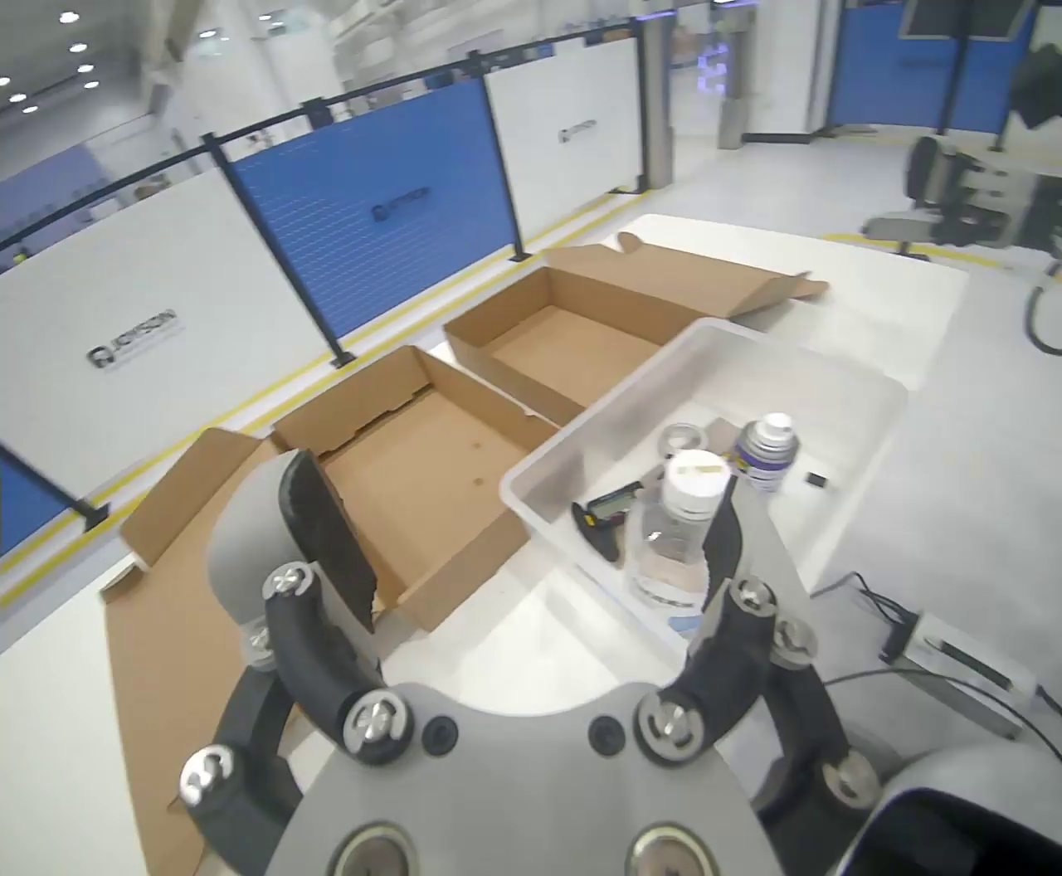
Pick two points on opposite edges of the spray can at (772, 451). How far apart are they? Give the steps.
Actual span ≈ 4.2 cm
Edges: (740, 433), (792, 463)
Span in pixels = √((792 - 740)² + (463 - 433)²) = 60 px
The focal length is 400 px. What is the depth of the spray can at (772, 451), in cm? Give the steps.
Depth = focal length · actual span / span in pixels = 400 · 4.2 / 60 = 28.0 cm
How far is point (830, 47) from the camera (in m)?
2.816
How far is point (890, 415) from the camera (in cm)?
30.5
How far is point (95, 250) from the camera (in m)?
1.498
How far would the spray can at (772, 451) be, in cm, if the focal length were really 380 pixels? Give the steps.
Depth = focal length · actual span / span in pixels = 380 · 4.2 / 60 = 26.6 cm
